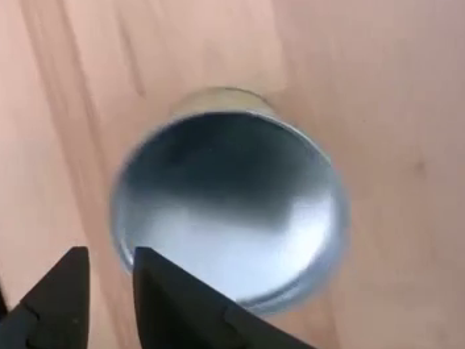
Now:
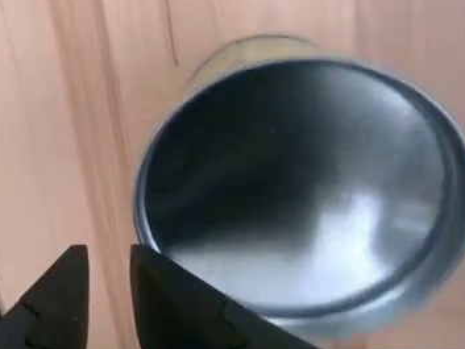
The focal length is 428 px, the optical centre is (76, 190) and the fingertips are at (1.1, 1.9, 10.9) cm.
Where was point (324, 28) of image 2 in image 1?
[264, 77]
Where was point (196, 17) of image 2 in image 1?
[160, 68]
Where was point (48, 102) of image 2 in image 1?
[41, 138]
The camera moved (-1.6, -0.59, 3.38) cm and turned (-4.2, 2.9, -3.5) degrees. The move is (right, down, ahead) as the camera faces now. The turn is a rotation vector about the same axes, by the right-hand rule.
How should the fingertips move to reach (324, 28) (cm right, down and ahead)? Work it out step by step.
Same point in image 1: (264, 77)
Lens distortion: small
With the camera's turn undone = (264, 77) rotated by (4.2, -2.9, 3.5) degrees = (250, 57)
Parallax in x = 250 - 324 = -74 px
Pixels from centre = 250 - 76 = 174 px
Depth = (focal length × move right - pixels from centre × move ahead) / parallax = (428 × (-1.6) - 174 × 3.38) / (-74) = (-684.8 - 588.12) / (-74) = -1272.92 / (-74) = 17.2 cm
Right of the camera ≈ 10.1 cm
Down from the camera ≈ -6.6 cm
Offset = (right, down, depth) - fingertips = (10.1, -6.6, 17.2) - (1.1, 1.9, 10.9) = (9.0, -8.5, 6.3) cm
If I closed now, would that point be between the fingertips? no
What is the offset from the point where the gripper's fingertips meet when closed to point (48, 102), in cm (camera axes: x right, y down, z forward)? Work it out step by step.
Same point in image 1: (41, 138)
Lens distortion: small
With the camera's turn undone = (41, 138) rotated by (4.2, -2.9, 3.5) degrees = (23, 103)
Parallax in x = 23 - 48 = -25 px
Pixels from centre = 23 - 76 = -53 px
Depth = (focal length × move right - pixels from centre × move ahead) / parallax = (428 × (-1.6) - (-53) × 3.38) / (-25) = (-684.8 - (-179.14)) / (-25) = -505.66 / (-25) = 20.2 cm
Right of the camera = (x - centre x) × depth / focal length = (48 - 76) × 20.2 / 428 = -1.3 cm
Down from the camera = (y - centre y) × depth / focal length = (102 - 190) × 20.2 / 428 = -4.2 cm
Offset = (right, down, depth) - fingertips = (-1.3, -4.2, 20.2) - (1.1, 1.9, 10.9) = (-2.4, -6.1, 9.3) cm
If I closed now, would that point be between the fingertips? no
